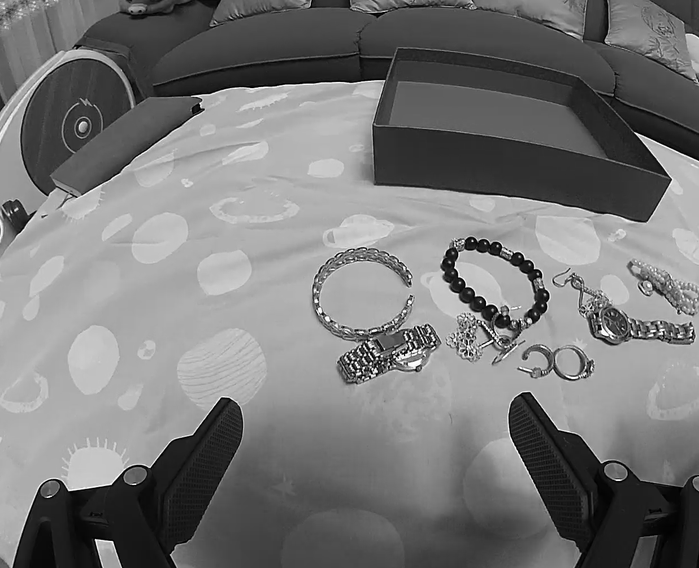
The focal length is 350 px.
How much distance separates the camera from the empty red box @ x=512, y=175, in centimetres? Roughly 22.2cm from the viewpoint.
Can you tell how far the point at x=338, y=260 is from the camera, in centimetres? It's about 21.0cm away.
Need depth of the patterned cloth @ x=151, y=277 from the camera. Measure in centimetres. Close to 21.7cm.
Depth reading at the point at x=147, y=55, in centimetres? Estimated at 85.8cm.
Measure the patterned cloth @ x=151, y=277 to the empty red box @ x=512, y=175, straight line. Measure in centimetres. roughly 26.3cm
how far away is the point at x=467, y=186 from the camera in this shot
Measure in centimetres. 23.9cm, roughly.
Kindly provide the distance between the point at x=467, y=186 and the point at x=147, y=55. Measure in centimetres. Around 122.9cm, point to point.
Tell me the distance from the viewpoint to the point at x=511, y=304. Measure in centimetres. 18.1cm, roughly.
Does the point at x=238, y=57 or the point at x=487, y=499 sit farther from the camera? I'd go with the point at x=238, y=57.
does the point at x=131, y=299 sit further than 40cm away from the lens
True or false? False
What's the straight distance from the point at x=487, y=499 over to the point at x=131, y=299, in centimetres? It comes to 24.0cm.
